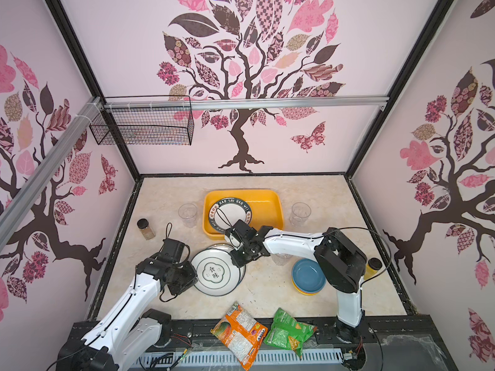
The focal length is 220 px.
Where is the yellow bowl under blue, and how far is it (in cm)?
(307, 294), 79.7 cm
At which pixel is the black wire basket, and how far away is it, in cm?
(162, 126), 80.9 cm
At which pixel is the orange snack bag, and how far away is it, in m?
(240, 334), 0.735 m
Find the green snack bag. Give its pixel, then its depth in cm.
(286, 332), 71.4 cm
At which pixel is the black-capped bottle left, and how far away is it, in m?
(147, 232), 0.945 m
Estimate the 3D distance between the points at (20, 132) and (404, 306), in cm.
133.0
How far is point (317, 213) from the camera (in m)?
1.078
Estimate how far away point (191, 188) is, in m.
1.191
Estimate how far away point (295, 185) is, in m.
1.192
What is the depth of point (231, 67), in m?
0.852
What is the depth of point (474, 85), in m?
0.626
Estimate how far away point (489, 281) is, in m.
0.600
